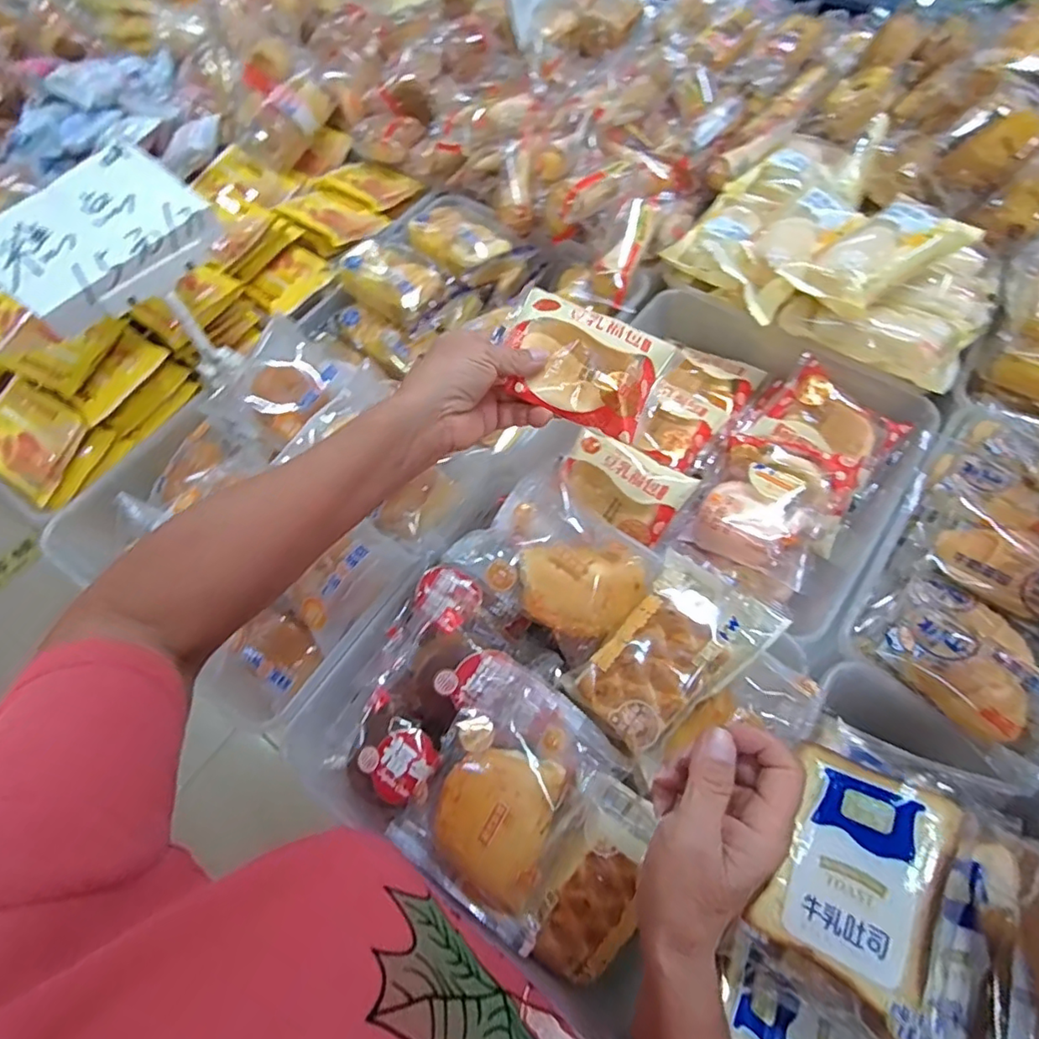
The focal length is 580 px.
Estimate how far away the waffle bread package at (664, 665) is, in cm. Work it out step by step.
Edges: (731, 584), (612, 737)
Actual span: about 13.0 cm
Span in pixels = sqrt((731 - 612)^2 + (737 - 584)^2) = 194 px
Depth = focal length * actual span / span in pixels = 580 * 13.0 / 194 = 38.9 cm
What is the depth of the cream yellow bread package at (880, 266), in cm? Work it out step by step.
Edges: (779, 274), (982, 233)
Actual span: about 17.5 cm
Span in pixels = sqrt((982 - 779)^2 + (274 - 233)^2) = 207 px
Depth = focal length * actual span / span in pixels = 580 * 17.5 / 207 = 49.0 cm
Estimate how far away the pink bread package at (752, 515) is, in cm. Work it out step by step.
Edges: (805, 459), (726, 575)
Actual span: about 12.3 cm
Span in pixels = sqrt((805 - 726)^2 + (575 - 459)^2) = 140 px
Depth = focal length * actual span / span in pixels = 580 * 12.3 / 140 = 51.0 cm
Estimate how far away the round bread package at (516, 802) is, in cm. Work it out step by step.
Edges: (546, 685), (445, 890)
Actual span: about 14.7 cm
Span in pixels = sqrt((546 - 445)^2 + (890 - 685)^2) = 229 px
Depth = focal length * actual span / span in pixels = 580 * 14.7 / 229 = 37.2 cm
